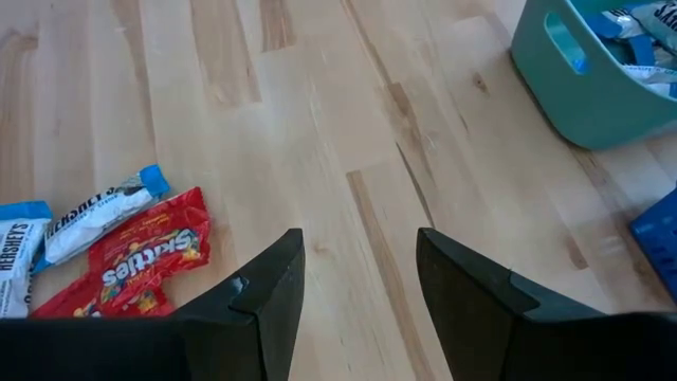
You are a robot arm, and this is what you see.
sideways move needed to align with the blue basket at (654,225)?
right: 18.0 centimeters

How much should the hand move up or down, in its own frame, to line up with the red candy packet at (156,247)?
down: 5.2 centimeters

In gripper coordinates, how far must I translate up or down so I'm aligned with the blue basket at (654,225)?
down: 3.7 centimeters

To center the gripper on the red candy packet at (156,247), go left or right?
left

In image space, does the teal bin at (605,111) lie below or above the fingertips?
above

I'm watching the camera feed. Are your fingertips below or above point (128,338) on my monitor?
above

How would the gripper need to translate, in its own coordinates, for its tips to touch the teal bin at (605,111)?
right: 15.0 centimeters, then up: 2.8 centimeters, then forward: 11.3 centimeters

